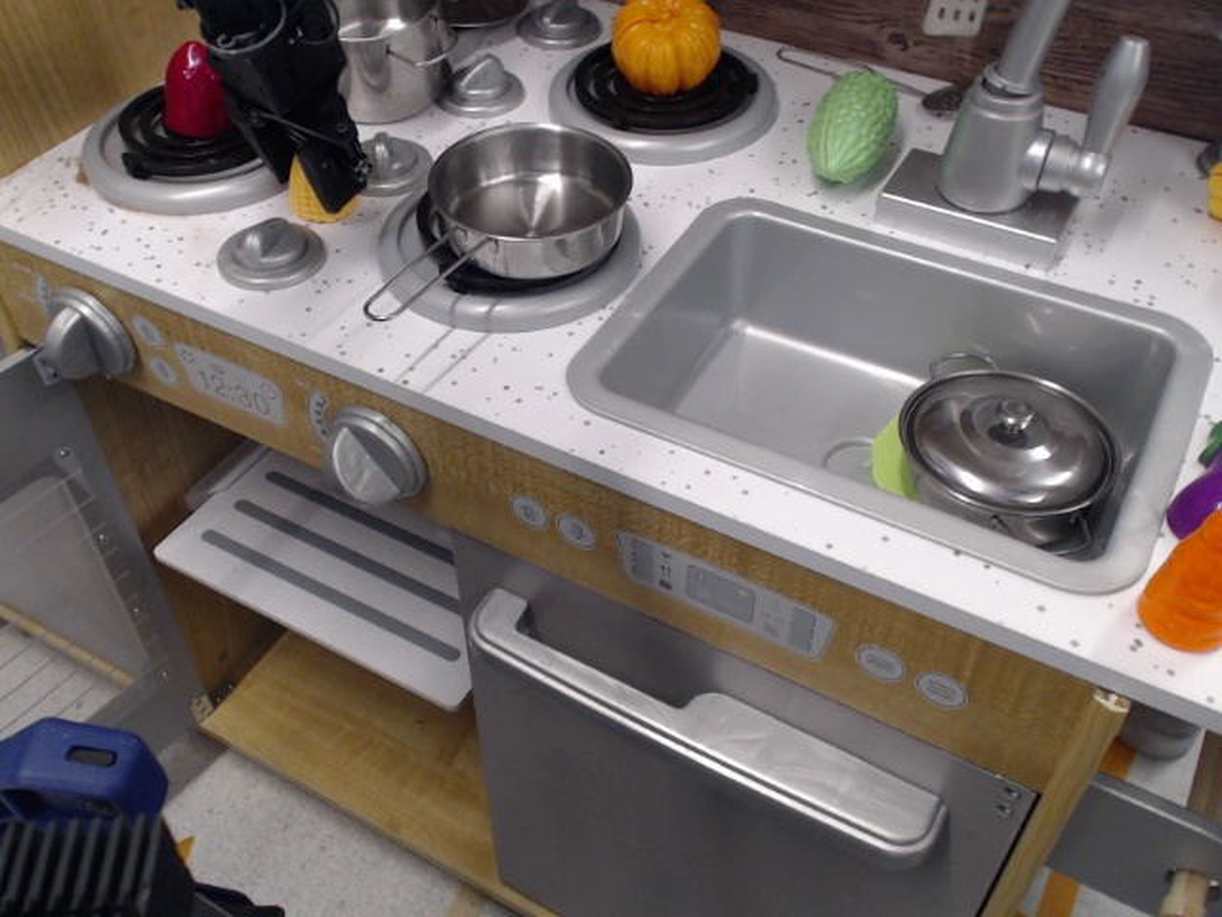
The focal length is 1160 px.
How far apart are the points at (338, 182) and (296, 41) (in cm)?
7.8
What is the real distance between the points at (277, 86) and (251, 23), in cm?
3.5
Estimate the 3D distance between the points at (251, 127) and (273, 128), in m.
0.018
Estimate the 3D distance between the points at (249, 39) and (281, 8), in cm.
2.2
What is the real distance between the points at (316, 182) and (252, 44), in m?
0.081
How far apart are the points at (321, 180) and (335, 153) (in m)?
0.016
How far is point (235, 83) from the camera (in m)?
0.569
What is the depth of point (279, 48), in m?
0.530
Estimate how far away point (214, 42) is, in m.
0.518
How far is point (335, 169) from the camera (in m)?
0.573
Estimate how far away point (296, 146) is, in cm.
62.2
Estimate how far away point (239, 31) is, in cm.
51.5
